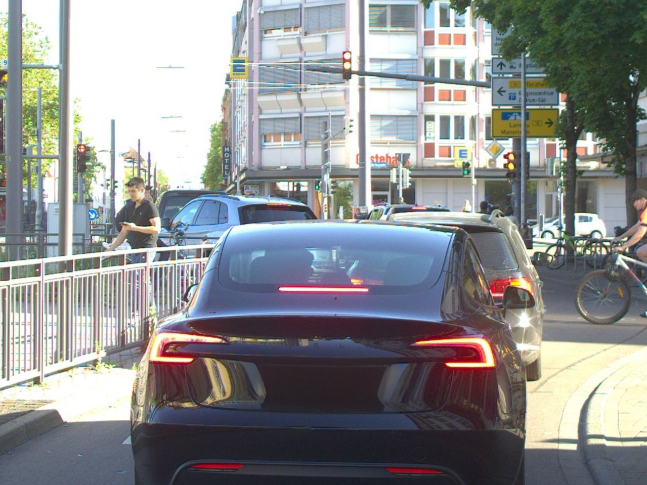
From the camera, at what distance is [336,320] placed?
7.45 m

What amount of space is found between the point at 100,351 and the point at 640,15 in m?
17.4

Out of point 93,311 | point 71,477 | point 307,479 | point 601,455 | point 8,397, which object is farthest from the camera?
point 93,311

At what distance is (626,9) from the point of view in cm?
2925

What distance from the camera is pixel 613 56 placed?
31.9 metres

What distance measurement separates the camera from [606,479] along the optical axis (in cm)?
994

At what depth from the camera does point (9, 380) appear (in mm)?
11944

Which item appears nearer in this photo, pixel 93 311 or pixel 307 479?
pixel 307 479

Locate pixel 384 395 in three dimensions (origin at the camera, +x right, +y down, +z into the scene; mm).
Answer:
(261, 651, 7439)

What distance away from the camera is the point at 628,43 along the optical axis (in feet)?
98.3

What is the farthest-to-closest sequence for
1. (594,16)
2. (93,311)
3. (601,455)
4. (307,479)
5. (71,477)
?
(594,16)
(93,311)
(601,455)
(71,477)
(307,479)

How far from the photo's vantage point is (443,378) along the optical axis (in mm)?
7388

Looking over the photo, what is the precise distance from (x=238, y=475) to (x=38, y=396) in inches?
202

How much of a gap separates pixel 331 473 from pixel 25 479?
266 cm

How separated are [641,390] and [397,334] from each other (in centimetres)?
733

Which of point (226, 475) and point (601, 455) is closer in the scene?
point (226, 475)

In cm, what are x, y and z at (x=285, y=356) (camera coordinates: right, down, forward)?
(-16, 49, 751)

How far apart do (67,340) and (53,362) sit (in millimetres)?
400

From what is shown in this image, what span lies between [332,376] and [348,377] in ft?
0.25

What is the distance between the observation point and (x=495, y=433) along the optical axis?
744 cm

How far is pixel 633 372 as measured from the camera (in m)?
15.9

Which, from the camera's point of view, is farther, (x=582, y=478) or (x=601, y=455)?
(x=601, y=455)

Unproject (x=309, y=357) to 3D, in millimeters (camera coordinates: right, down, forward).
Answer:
(-60, 491, 7475)
